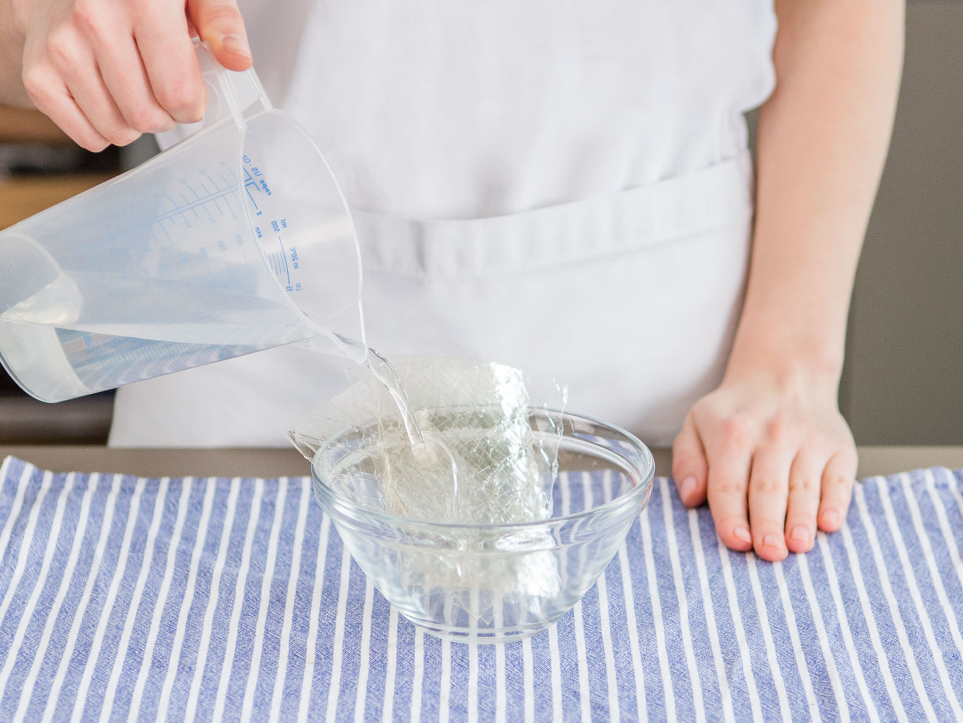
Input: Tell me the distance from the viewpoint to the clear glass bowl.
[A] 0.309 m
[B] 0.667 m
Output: B
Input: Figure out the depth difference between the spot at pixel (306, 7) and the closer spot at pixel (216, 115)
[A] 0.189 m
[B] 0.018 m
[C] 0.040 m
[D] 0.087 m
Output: A
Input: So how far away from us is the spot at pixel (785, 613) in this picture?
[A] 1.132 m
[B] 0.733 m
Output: B
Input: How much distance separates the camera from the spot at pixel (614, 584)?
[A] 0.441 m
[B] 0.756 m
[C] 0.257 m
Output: B
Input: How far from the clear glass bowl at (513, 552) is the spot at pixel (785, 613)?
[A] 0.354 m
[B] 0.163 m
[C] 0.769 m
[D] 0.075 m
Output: B
